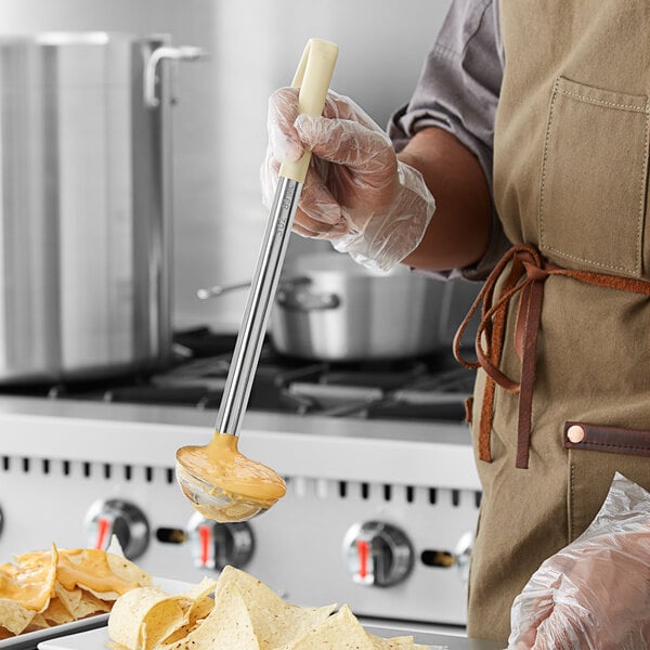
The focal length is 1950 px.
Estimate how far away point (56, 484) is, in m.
2.054
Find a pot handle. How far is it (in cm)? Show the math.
Pixel: (246, 284)
Edges: (196, 293), (310, 281)
Size in the image = sqrt((310 - 196)^2 + (293 - 281)^2) = 115 px
True size: about 12.8 cm
Distance = focal length * true size / size in the image = 1950 * 12.8 / 115 = 217.0 cm
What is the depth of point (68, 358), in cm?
222.3
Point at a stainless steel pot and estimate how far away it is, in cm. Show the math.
Pixel: (355, 311)
Edges: (275, 307), (440, 313)
Size in the image = sqrt((440 - 275)^2 + (313 - 307)^2) = 165 px
True size: about 18.6 cm
Distance = focal length * true size / size in the image = 1950 * 18.6 / 165 = 219.8 cm
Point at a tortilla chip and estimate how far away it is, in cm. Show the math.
Pixel: (272, 610)
Edges: (219, 579), (307, 631)
Size in the image = sqrt((307 - 219)^2 + (631 - 579)^2) = 102 px
True size: about 7.0 cm
Distance = focal length * true size / size in the image = 1950 * 7.0 / 102 = 133.8 cm
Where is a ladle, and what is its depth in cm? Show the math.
Pixel: (221, 455)
Edges: (218, 520), (319, 39)
Size in the image = sqrt((319 - 218)^2 + (520 - 39)^2) = 491 px
True size: about 32.7 cm
Distance = focal length * true size / size in the image = 1950 * 32.7 / 491 = 129.9 cm
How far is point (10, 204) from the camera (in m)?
2.215
